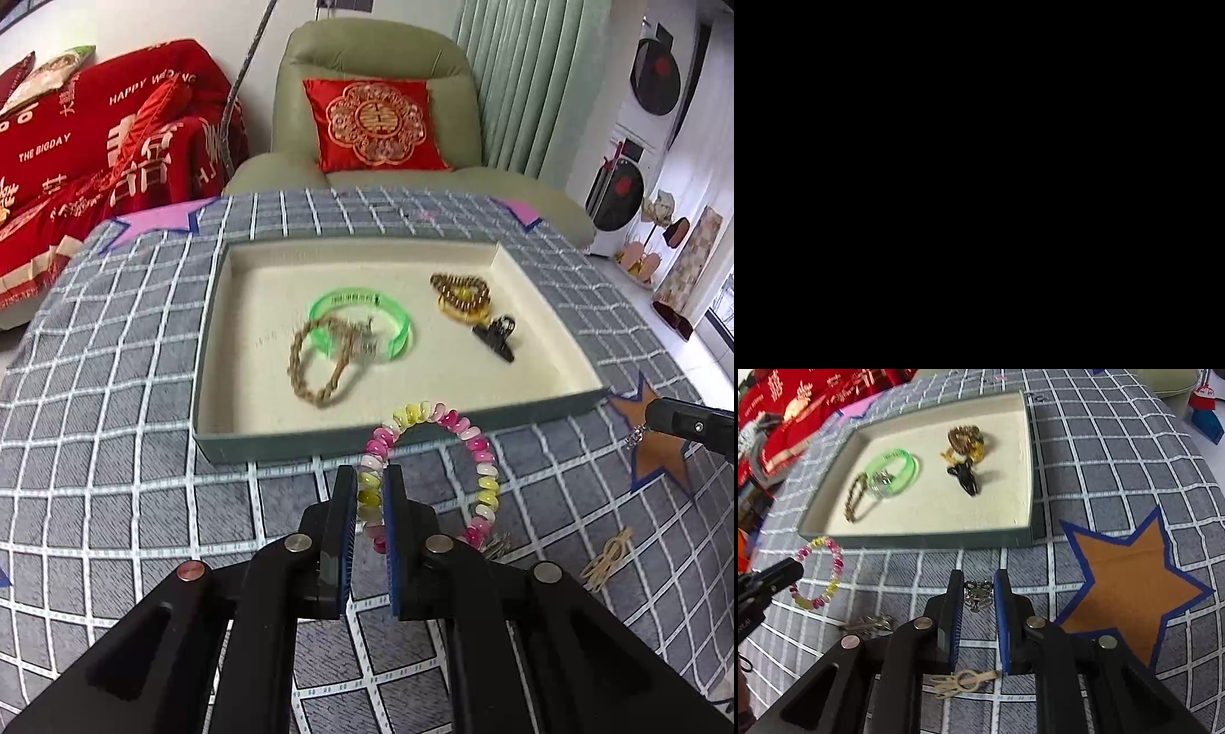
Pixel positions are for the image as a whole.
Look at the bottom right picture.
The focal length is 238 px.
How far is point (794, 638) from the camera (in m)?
0.204
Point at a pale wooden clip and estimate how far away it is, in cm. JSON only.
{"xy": [962, 679], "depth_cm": 15.0}
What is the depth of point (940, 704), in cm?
14.3
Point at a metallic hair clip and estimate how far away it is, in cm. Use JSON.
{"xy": [867, 626], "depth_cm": 19.2}
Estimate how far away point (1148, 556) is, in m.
0.161
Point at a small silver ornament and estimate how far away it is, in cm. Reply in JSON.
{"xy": [978, 596], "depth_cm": 13.2}
